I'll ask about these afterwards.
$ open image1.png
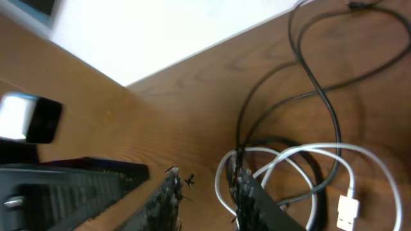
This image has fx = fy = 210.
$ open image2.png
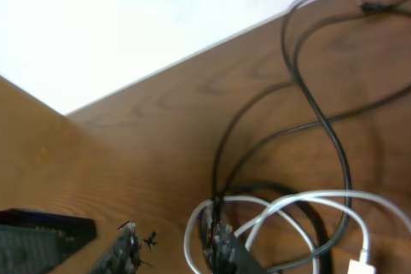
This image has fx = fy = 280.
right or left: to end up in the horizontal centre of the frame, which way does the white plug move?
left

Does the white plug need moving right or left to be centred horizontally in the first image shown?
left

